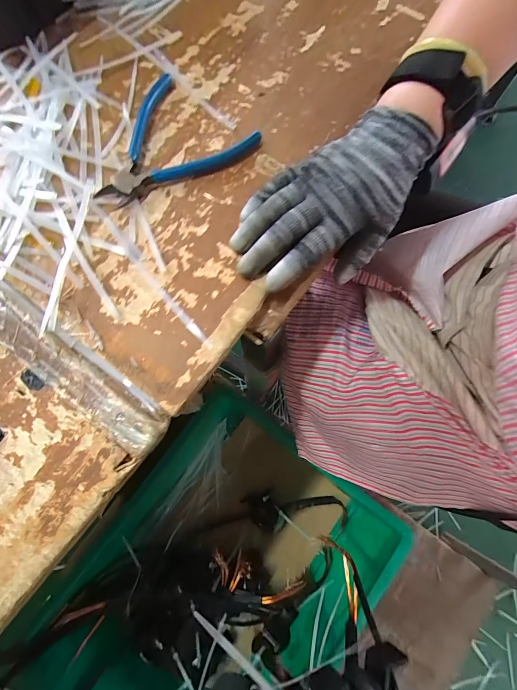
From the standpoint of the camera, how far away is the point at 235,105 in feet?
1.017

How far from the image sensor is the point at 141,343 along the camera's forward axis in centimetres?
25.1

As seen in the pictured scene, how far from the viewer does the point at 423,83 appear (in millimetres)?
233

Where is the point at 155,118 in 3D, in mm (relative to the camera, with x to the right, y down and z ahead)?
(-98, -216, 305)

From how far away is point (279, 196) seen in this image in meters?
0.250

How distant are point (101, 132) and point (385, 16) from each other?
1.041ft

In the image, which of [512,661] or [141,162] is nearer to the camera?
[141,162]

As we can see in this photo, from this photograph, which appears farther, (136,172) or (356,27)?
(356,27)

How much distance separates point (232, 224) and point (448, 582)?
872mm

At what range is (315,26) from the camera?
33.1 centimetres

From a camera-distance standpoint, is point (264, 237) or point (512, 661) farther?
point (512, 661)

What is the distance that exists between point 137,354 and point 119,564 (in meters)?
0.604

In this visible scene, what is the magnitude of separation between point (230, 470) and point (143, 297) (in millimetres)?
595

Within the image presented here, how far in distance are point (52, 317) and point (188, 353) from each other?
0.113m

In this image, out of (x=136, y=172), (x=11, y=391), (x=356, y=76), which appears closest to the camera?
(x=11, y=391)

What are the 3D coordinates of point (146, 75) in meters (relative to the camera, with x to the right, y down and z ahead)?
(-0.112, -0.270, 0.321)

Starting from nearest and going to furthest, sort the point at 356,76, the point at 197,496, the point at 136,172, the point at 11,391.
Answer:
1. the point at 11,391
2. the point at 136,172
3. the point at 356,76
4. the point at 197,496

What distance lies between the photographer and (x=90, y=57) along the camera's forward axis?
32.6 centimetres

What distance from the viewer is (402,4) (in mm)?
340

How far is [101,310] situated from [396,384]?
28.7cm

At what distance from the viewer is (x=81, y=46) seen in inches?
13.01

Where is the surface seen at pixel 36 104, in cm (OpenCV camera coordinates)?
(-20.9, -22.6, 30.2)

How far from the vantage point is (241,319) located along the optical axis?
257 millimetres
